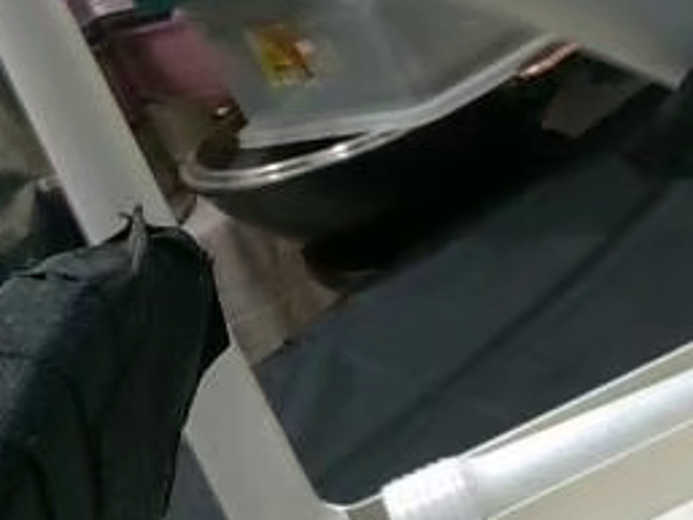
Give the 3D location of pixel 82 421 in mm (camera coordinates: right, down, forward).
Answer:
(-18, 11, 79)

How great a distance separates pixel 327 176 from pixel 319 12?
127mm

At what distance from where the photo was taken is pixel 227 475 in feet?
1.525

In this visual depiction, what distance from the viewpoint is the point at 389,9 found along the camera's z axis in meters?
0.807

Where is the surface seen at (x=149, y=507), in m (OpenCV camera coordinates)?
(-0.015, 0.019, 0.092)

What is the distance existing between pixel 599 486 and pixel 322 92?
1.726 feet

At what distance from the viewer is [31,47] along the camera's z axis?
418 millimetres

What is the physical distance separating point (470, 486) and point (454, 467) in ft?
0.048

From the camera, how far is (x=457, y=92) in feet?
2.664

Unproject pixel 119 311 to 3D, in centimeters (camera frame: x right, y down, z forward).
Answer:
(-1.7, 0.4, 8.6)

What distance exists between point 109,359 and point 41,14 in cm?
36.0

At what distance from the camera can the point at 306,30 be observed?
0.876 meters

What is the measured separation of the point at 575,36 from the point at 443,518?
0.277 metres

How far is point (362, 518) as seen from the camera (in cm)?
49.4

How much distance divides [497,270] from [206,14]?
38.8 centimetres

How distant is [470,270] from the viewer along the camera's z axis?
2.465 feet

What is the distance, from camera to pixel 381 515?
49.2 cm

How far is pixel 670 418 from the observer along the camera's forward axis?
46.4 cm
